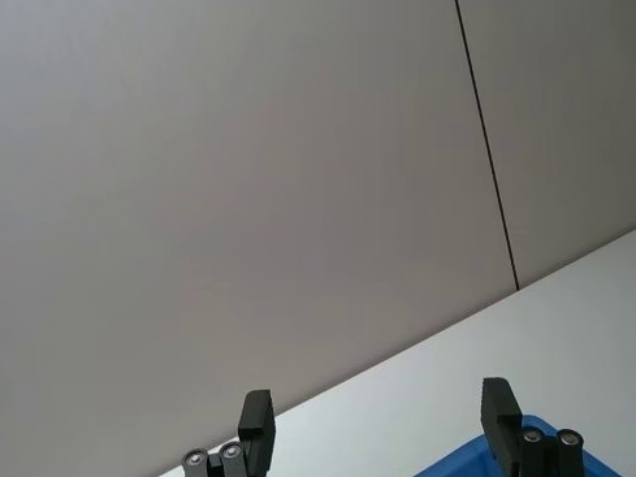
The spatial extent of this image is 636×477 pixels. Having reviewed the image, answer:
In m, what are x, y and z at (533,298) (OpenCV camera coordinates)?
(0.276, 0.077, 0.640)

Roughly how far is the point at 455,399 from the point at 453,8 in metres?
0.427

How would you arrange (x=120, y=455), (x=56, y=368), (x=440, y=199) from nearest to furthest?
(x=56, y=368) < (x=120, y=455) < (x=440, y=199)

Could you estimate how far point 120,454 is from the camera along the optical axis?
0.532m

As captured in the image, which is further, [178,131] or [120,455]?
[120,455]

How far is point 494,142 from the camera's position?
613 mm

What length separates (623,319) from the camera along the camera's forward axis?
54.4 centimetres

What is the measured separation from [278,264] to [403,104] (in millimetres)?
224

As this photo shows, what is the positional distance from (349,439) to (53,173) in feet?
1.219

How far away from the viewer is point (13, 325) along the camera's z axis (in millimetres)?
479

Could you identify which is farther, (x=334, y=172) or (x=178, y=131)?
(x=334, y=172)

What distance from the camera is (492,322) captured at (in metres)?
0.620

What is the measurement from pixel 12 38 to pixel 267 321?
0.349 m

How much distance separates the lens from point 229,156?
51.4cm

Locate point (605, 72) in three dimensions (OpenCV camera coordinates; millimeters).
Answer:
(382, -221, 650)

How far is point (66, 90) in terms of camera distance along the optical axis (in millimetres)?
460

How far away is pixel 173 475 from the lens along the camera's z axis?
54.0 cm

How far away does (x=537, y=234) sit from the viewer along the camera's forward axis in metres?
0.663

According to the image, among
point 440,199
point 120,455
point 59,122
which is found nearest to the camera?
point 59,122

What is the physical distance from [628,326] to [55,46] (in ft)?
2.048

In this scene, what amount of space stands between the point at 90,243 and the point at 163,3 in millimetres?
231

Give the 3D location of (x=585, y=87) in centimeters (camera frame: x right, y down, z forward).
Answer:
(35.1, -19.8, 64.4)
